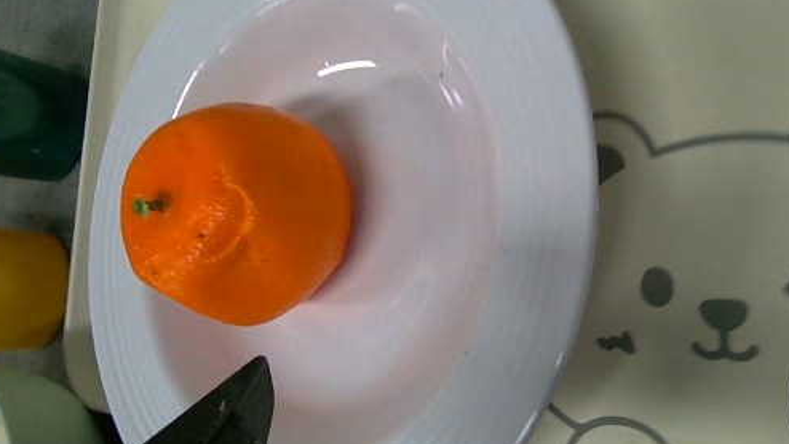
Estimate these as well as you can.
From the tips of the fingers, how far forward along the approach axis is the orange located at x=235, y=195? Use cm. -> Close to 8.8 centimeters.
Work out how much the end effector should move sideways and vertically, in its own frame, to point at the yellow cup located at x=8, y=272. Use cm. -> You'd move 23.9 centimeters to the left and 10.7 centimeters down.
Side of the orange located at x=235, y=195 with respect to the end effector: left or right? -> Should be left.
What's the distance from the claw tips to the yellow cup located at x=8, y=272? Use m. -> That's about 0.323 meters.
